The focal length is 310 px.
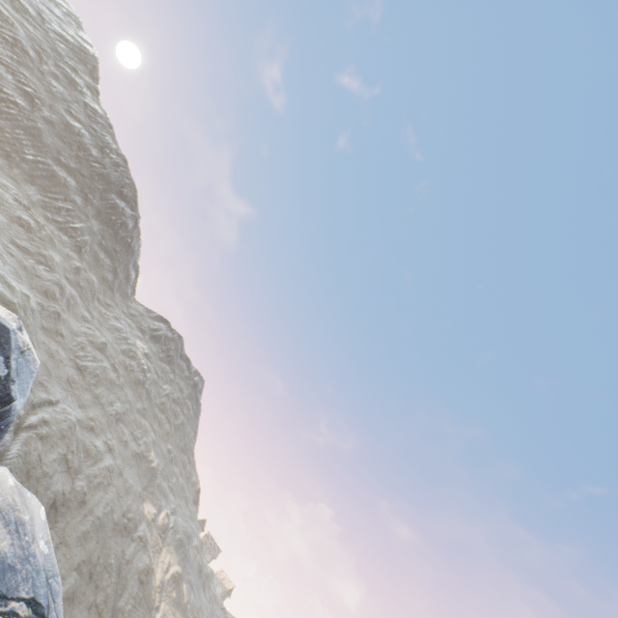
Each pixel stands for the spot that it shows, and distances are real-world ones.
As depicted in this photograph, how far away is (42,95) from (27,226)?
3546cm

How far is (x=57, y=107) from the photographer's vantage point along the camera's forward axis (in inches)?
2591

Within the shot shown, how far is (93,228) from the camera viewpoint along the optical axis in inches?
2781

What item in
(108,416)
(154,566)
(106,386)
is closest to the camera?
(154,566)

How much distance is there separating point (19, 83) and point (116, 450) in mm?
68803

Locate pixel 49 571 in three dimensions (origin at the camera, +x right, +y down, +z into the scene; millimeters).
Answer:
(-9905, 10016, 11805)

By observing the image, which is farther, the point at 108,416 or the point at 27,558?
the point at 108,416

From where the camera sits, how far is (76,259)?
6231 cm

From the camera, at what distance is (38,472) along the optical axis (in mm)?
26141

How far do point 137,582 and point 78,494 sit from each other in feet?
47.3

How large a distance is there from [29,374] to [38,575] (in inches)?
311

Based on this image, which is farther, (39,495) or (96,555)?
(96,555)

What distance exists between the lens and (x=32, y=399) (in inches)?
1135

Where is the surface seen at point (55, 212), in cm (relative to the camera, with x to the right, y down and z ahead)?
(-4948, -1875, 6031)

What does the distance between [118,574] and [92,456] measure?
42.0ft

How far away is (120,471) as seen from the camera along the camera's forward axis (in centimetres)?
4359

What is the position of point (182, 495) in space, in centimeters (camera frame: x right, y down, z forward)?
(-2959, 4354, 7200)

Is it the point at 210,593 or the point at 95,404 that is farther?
the point at 210,593

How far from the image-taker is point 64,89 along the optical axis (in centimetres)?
6944

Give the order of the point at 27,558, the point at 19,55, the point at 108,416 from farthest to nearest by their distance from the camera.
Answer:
the point at 19,55 > the point at 108,416 > the point at 27,558

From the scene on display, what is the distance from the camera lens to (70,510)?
29250 mm

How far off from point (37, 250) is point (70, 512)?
37663 millimetres

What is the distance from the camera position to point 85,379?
45844 mm
